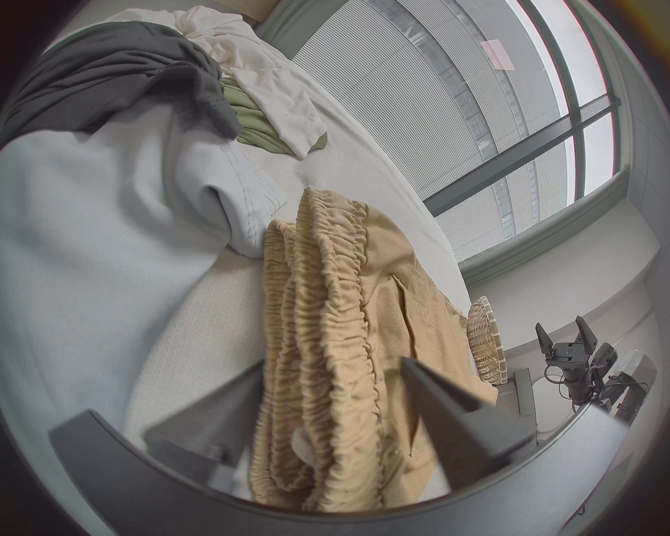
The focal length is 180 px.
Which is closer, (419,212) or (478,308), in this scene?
(478,308)

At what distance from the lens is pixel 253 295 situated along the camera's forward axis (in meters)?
0.087

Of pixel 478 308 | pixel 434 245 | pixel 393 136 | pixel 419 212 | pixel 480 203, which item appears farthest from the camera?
pixel 480 203

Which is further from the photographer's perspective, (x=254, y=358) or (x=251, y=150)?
(x=251, y=150)

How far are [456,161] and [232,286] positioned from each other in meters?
1.493

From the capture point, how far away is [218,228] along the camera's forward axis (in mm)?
73

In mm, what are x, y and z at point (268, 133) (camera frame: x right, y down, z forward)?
(-62, -127, 140)

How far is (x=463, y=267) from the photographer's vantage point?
149.0 centimetres

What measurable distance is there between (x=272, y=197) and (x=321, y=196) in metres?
0.047

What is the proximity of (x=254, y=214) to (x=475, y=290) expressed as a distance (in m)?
2.250

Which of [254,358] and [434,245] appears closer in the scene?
[254,358]

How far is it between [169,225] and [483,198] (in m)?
1.658

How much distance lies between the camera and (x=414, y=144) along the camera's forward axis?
95.7 centimetres

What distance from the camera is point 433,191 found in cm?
120.8

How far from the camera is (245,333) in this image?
0.249 ft

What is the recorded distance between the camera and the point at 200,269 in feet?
0.217

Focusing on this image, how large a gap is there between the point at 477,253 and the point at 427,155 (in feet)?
3.547

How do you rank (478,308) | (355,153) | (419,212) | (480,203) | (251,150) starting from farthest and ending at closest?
(480,203) > (419,212) > (478,308) > (355,153) > (251,150)

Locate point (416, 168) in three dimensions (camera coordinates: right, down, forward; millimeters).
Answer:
(570, -690, 1080)

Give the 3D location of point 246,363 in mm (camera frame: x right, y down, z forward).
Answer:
(-39, 43, 71)

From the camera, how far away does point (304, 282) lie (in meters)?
0.075

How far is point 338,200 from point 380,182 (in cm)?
31.6

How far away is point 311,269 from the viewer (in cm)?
7.7
